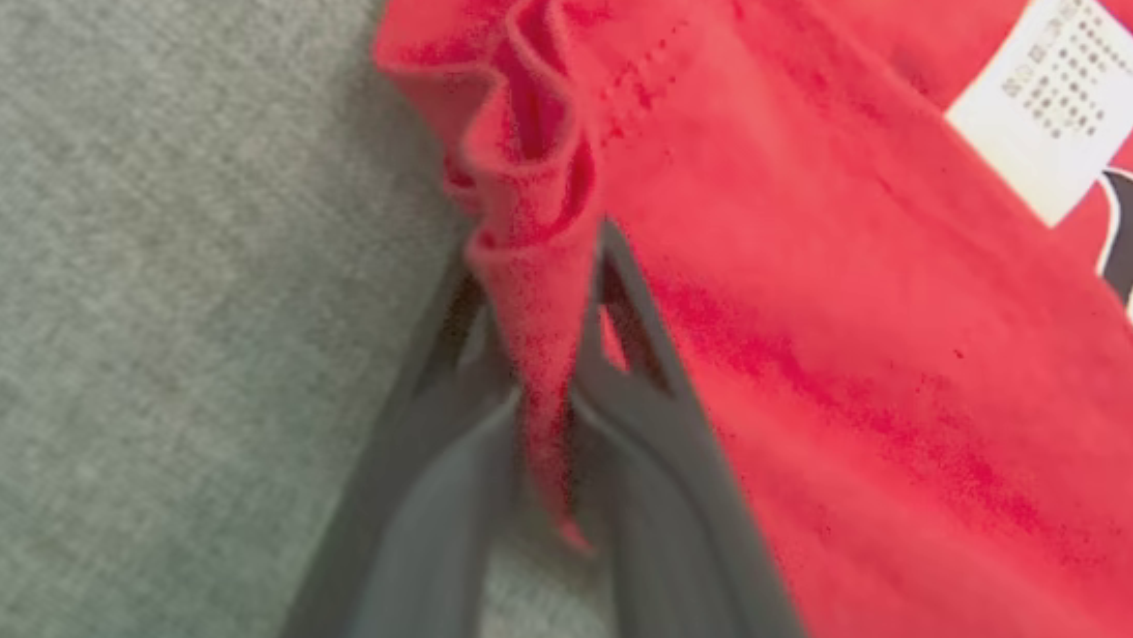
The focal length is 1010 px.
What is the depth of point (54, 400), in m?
0.089
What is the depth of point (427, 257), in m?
0.112
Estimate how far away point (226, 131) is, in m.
0.103
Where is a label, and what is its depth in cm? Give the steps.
Location: (1057, 94)
Opposite edges: (999, 171), (1115, 16)
Apparent size = sqrt((1115 - 999)^2 + (171 - 16)^2) = 194 px
Real size ≈ 2.9 cm
Depth = focal length * real size / apparent size = 1010 * 2.9 / 194 = 15.1 cm
